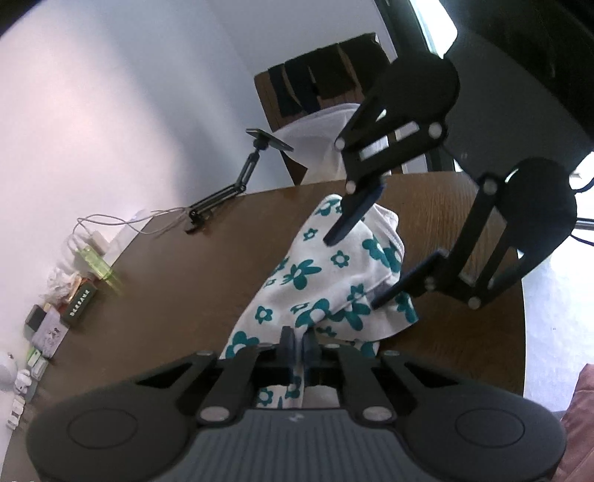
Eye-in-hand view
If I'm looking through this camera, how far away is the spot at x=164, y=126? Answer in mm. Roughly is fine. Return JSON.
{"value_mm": 666}
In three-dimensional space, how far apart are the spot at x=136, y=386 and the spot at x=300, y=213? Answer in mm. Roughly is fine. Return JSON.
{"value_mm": 290}
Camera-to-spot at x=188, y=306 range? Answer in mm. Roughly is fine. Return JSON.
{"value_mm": 297}
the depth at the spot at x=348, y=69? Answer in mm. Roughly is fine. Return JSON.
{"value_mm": 542}
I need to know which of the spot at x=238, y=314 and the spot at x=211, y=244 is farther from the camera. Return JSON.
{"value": "spot at x=211, y=244"}
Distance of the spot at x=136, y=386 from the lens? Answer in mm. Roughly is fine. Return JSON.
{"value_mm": 64}
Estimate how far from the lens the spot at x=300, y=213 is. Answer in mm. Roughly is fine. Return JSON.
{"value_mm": 332}
